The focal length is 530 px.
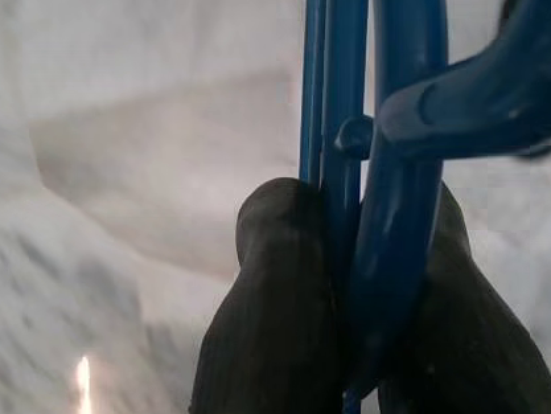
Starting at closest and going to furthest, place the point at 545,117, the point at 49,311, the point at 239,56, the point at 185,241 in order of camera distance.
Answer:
the point at 545,117 → the point at 239,56 → the point at 185,241 → the point at 49,311

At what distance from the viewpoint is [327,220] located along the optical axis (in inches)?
3.26

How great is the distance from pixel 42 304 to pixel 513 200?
0.64 meters

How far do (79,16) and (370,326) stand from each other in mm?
644

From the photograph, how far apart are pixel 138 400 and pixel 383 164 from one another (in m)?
0.80

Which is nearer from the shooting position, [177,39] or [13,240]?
[177,39]

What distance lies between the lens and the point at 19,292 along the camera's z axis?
30.52 inches

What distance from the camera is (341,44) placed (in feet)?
0.30

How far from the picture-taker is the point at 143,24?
598 millimetres

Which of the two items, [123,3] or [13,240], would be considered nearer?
[123,3]

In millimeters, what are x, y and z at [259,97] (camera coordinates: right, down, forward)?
(-18, -125, 600)

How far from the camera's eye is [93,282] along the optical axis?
2.416 feet

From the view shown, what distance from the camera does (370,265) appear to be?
64 millimetres

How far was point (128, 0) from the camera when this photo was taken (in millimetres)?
593

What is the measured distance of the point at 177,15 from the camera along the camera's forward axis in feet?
1.93

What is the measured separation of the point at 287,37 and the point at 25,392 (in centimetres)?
65.3

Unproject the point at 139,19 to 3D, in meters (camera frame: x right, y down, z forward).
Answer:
(-0.157, -0.216, 0.597)

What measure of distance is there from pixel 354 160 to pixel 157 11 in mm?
570

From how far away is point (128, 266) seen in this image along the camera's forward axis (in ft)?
2.34

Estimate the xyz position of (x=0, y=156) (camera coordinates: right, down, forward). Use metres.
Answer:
(-0.373, -0.068, 0.714)

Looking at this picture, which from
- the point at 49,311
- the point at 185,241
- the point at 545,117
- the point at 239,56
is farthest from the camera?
the point at 49,311

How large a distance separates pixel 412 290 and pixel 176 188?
61.0 centimetres

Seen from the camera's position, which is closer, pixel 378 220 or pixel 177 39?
pixel 378 220
